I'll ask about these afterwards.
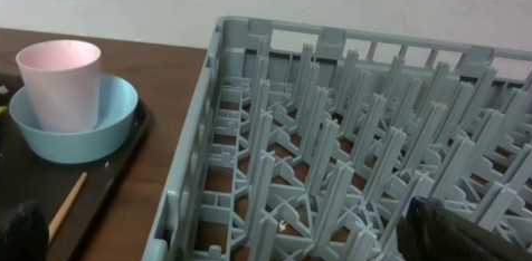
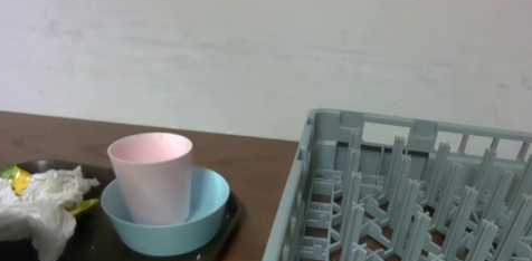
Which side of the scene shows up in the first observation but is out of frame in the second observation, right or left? Right
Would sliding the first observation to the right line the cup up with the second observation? Yes
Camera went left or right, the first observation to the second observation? Left
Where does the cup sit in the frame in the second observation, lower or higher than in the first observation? Lower
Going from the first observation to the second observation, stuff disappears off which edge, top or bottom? Bottom
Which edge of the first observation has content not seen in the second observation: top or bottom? Bottom
